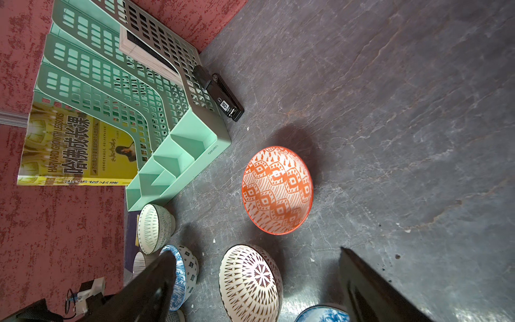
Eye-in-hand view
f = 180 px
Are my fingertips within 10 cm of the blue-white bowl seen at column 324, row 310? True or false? False
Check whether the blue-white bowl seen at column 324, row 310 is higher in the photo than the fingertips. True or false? False
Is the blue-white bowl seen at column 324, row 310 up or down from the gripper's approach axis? Down
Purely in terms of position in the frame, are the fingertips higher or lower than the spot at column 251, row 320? Higher
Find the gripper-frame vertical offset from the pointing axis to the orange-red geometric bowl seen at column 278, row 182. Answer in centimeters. 9 cm down
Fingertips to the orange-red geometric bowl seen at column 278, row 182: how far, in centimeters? Around 22 cm
